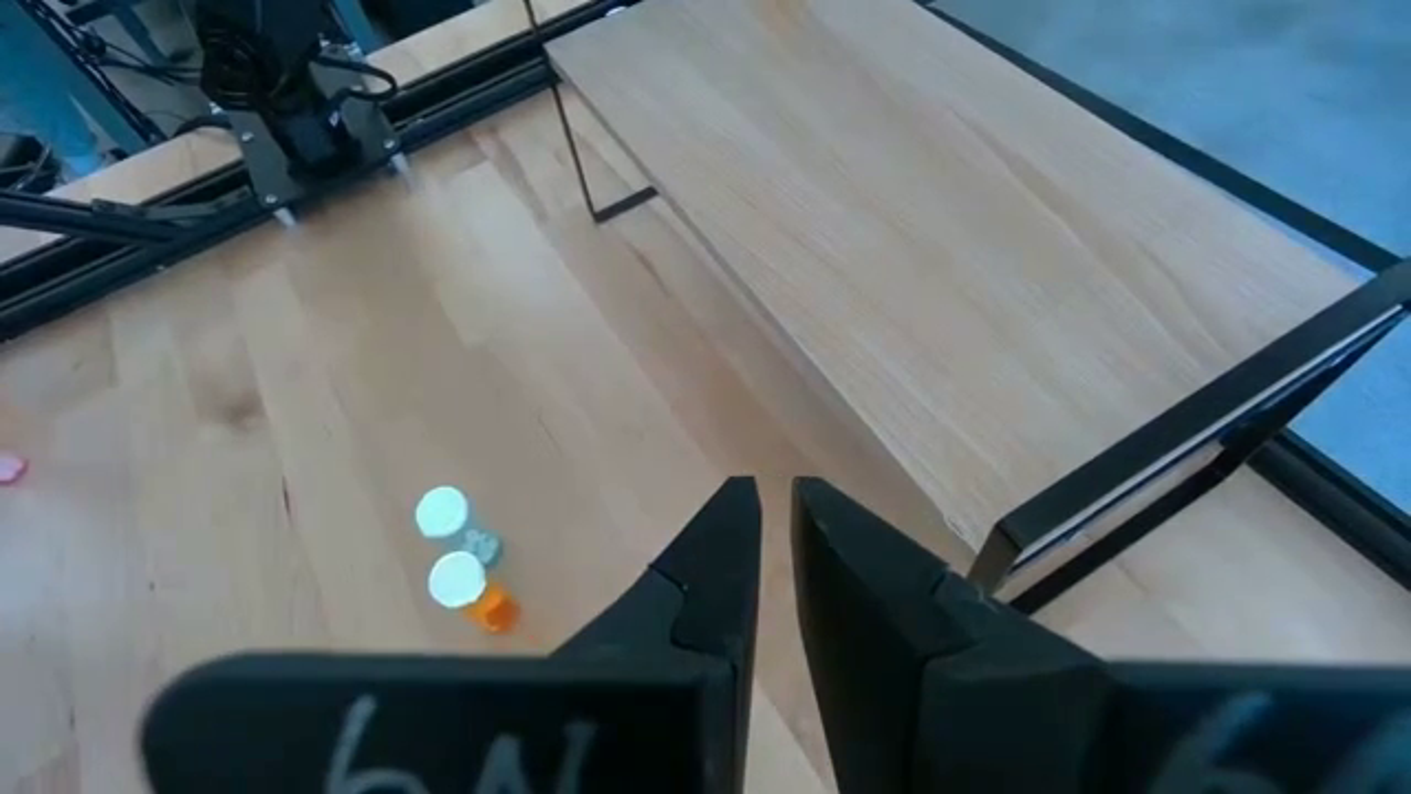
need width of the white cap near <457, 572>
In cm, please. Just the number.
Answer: 2.8
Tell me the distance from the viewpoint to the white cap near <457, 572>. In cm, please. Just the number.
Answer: 34.9
